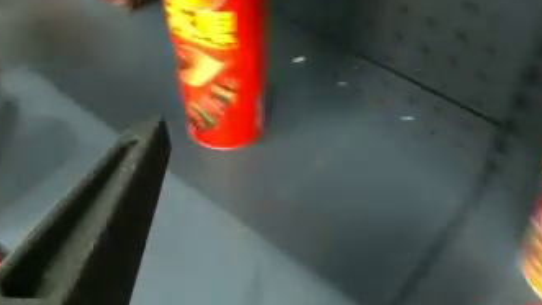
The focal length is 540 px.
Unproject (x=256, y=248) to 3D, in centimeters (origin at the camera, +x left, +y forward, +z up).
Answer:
(1.0, 39.5, -7.0)

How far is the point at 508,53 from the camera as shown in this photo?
373 mm

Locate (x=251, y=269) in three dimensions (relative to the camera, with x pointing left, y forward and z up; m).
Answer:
(0.013, 0.384, -0.083)

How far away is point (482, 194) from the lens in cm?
42.1

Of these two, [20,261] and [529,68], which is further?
[529,68]

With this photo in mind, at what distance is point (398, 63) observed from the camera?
450mm

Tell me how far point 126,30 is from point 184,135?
0.565 feet

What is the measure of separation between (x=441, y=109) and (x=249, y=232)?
0.194 m

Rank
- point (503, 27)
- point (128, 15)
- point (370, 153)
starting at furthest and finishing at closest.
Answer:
point (128, 15) → point (370, 153) → point (503, 27)

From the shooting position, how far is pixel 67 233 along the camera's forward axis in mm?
93

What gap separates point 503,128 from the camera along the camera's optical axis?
41.3cm

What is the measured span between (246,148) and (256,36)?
0.335 ft

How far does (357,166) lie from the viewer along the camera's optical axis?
44.5 cm

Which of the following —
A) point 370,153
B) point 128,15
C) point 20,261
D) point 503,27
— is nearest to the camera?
point 20,261

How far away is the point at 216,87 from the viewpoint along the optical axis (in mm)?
414

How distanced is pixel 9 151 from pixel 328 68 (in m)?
0.286

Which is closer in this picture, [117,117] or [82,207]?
[82,207]

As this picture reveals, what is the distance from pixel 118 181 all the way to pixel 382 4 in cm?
36.5

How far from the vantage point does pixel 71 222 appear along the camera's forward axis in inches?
3.72

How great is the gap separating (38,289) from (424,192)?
37.6 cm

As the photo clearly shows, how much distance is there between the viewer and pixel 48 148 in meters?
0.466

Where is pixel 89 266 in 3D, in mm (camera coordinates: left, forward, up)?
(28, 88, -18)

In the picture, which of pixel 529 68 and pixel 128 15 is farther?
pixel 128 15
